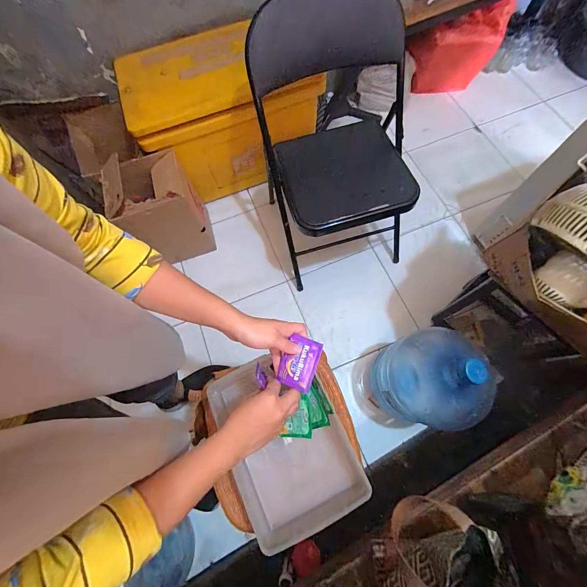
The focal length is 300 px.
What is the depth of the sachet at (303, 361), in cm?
46.6
